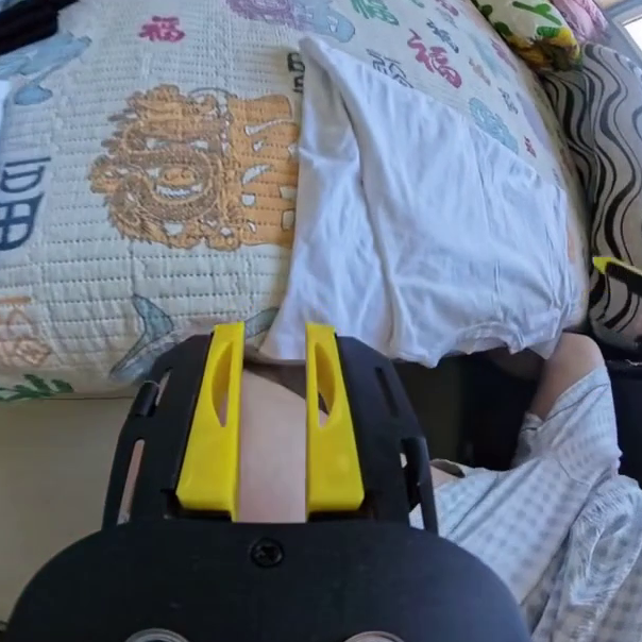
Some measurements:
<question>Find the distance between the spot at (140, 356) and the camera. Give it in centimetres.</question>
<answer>19.3cm</answer>
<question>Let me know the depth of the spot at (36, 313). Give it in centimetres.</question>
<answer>14.2cm</answer>
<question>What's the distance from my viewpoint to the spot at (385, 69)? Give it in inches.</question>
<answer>12.0in</answer>
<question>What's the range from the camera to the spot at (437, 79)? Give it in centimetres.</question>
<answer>35.5cm</answer>
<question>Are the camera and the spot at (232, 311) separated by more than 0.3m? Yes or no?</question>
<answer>No</answer>
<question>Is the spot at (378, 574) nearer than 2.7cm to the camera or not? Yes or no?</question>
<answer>No</answer>
